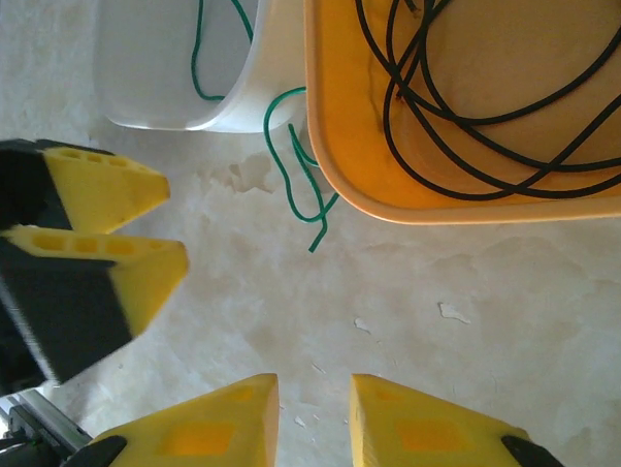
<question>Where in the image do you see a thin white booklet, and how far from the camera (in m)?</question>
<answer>Not in view</answer>
<question>The orange tray at (342, 144): less than 0.08 m from camera?</question>
<answer>Nope</answer>
